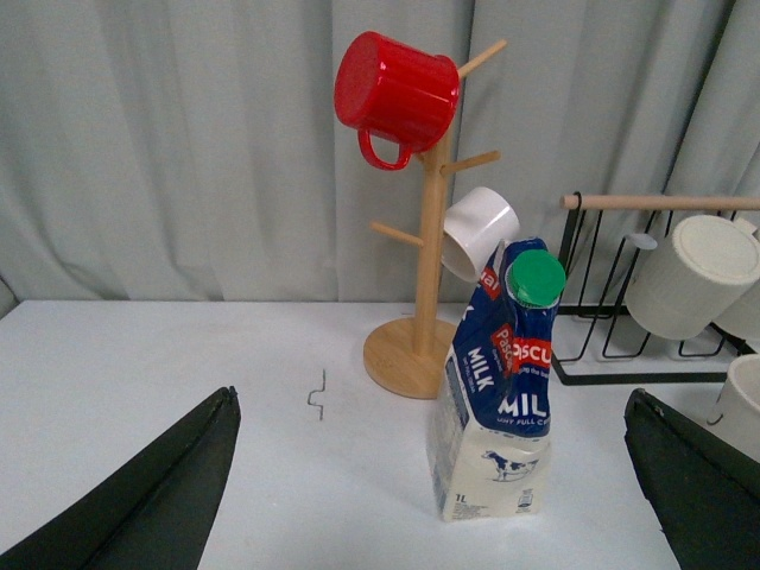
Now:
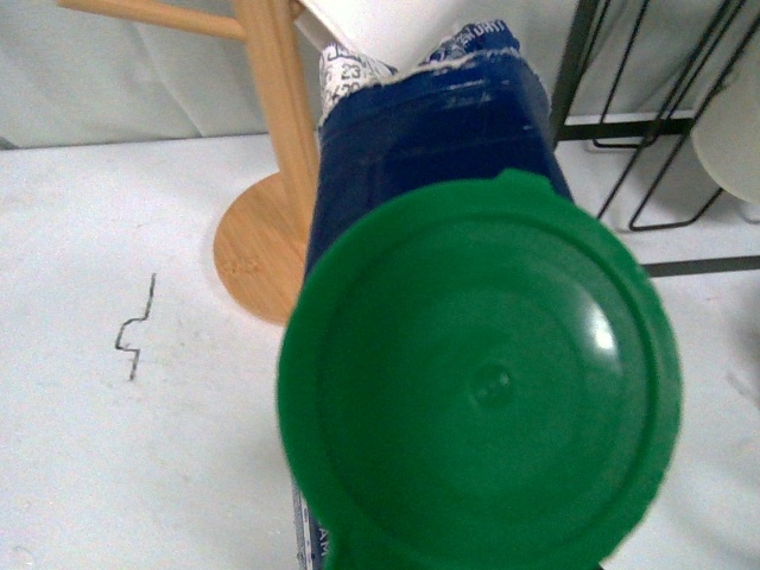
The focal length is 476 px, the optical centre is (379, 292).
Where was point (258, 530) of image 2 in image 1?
[410, 492]
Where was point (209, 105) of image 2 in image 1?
[355, 282]
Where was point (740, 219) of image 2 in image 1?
[666, 358]
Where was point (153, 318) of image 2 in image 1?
[328, 391]
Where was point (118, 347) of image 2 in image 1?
[309, 403]
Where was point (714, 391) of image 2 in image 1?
hidden
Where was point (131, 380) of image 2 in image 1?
[320, 420]
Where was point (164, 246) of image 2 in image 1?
[327, 355]
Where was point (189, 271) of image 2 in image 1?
[345, 369]
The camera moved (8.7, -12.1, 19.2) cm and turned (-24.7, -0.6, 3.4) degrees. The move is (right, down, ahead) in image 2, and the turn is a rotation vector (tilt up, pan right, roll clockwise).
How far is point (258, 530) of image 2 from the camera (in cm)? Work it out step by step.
In image 1: (410, 492)
Lens distortion: small
Corrected for the turn = (410, 492) rotated by (24.7, 0.6, -3.4) degrees = (418, 274)
Disparity in y = 274 - 530 = -256 px
Pixels from centre = 274 - 292 = -18 px
Depth = (focal length · move down - pixels from centre · move ahead) / disparity = (476 · (-12.1) - (-18) · 19.2) / (-256) = (-5759.6 - (-345.6)) / (-256) = -5414 / (-256) = 21.1 cm
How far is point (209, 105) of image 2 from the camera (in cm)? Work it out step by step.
In image 1: (355, 282)
Lens distortion: small
Corrected for the turn = (355, 282) rotated by (24.7, 0.6, -3.4) degrees = (350, 63)
Disparity in x = 350 - 209 = 141 px
Pixels from centre = 350 - 379 = -29 px
Depth = (focal length · move right - pixels from centre · move ahead) / disparity = (476 · 8.7 - (-29) · 19.2) / 141 = (4141.2 - (-556.8)) / 141 = 4698 / 141 = 33.3 cm
